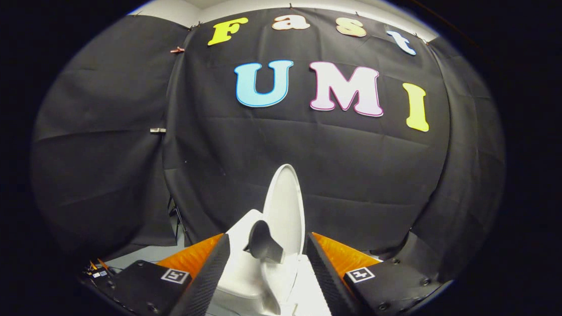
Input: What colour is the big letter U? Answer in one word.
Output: Blue
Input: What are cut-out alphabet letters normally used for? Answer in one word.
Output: Spelling
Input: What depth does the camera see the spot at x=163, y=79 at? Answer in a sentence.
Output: By my estimate, the spot at x=163, y=79 is 78.0 centimeters from the camera.
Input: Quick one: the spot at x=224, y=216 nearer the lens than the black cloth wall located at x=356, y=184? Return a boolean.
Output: False
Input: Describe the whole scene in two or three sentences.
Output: A wide-angle camera looks between two gripper fingers at a white, upright, rounded object with a smaller dark curved object in front of it. Behind them hangs a large dark backdrop with bright cut-out letters spelling "Fast UMI".
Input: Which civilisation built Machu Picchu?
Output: Machu Picchu was built by the Inca.
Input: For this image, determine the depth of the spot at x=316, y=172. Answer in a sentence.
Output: The image puts the spot at x=316, y=172 at a depth of 76.7 centimeters.
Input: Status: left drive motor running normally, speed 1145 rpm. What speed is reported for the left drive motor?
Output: The left drive motor is running at 1145 rpm.
